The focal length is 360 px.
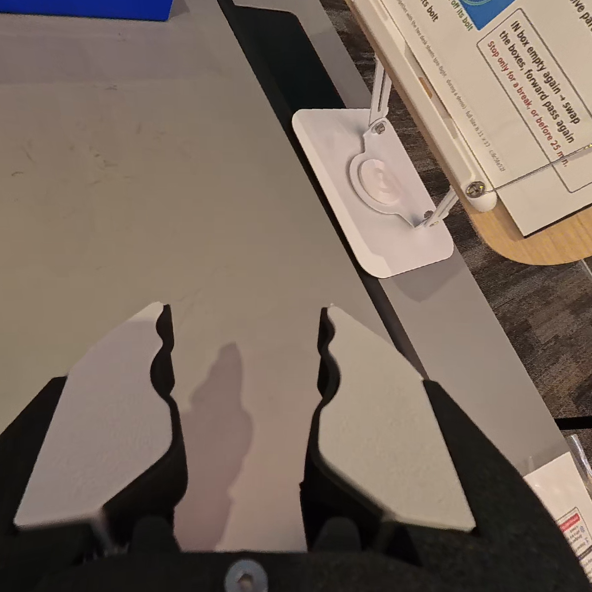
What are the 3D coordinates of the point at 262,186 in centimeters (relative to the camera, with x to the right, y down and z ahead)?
(-3.9, -11.1, 38.6)

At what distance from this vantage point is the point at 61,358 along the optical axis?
230mm

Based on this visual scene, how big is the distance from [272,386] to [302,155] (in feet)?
0.902

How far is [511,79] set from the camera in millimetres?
289

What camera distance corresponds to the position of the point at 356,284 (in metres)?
0.396

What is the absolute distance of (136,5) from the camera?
1.241ft

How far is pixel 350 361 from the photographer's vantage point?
0.323 ft

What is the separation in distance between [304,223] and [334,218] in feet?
0.147

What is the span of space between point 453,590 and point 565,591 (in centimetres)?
1.8

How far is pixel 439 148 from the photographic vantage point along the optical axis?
0.303 metres

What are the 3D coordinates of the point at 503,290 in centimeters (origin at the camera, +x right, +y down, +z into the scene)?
(96.3, -0.5, 187.5)

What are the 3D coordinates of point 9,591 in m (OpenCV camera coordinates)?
(-0.041, 0.042, 0.041)

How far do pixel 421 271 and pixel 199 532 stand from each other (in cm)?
36.6

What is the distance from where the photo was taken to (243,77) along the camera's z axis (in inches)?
17.24

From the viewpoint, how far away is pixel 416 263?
0.451 meters

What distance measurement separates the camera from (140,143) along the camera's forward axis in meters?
0.334
